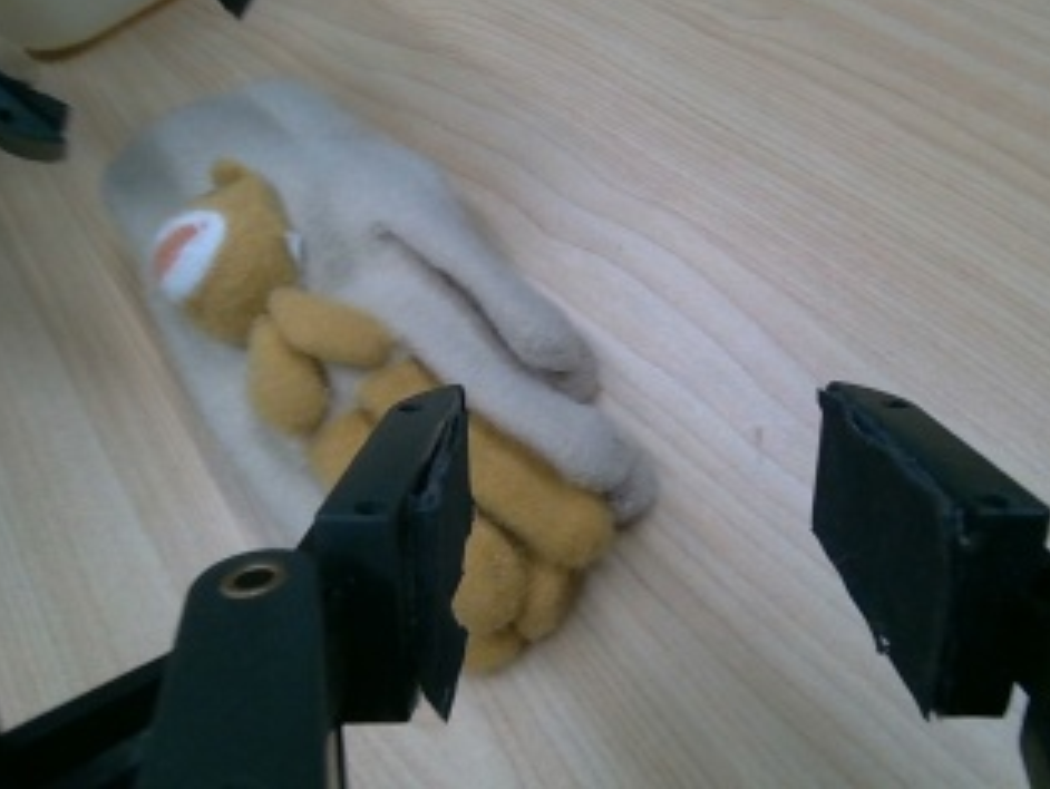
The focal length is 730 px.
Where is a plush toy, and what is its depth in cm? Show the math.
Pixel: (302, 289)
Edge pixels: (244, 474), (492, 254)
Span in pixels = sqrt((492 - 244)**2 + (474 - 254)**2) = 332 px
Actual span ~ 8.6 cm
Depth = focal length * actual span / span in pixels = 730 * 8.6 / 332 = 18.9 cm
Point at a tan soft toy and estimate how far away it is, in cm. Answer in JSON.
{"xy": [329, 366], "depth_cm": 16.8}
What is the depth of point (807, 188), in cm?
22.6
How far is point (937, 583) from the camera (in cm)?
6.9
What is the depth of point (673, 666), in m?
0.162
